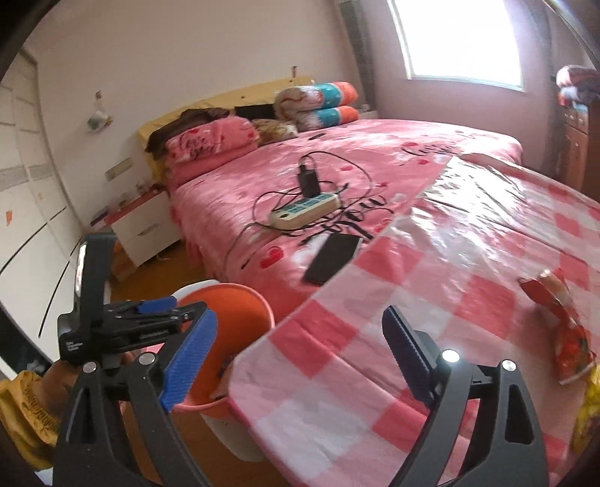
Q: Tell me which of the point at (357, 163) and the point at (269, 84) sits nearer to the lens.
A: Weighing the point at (357, 163) against the point at (269, 84) for camera distance, the nearer is the point at (357, 163).
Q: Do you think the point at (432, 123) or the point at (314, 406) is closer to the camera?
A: Of the point at (432, 123) and the point at (314, 406), the camera is closer to the point at (314, 406).
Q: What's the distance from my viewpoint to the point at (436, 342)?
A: The point at (436, 342) appears at a camera distance of 14.2cm.
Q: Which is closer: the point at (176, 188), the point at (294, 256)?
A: Looking at the point at (176, 188) and the point at (294, 256), what sits nearer the lens is the point at (294, 256).
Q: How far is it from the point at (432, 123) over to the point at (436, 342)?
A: The 3D distance between the point at (432, 123) and the point at (436, 342) comes to 174.8cm.
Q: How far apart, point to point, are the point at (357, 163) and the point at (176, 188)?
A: The distance of the point at (357, 163) from the point at (176, 188) is about 118.1cm.
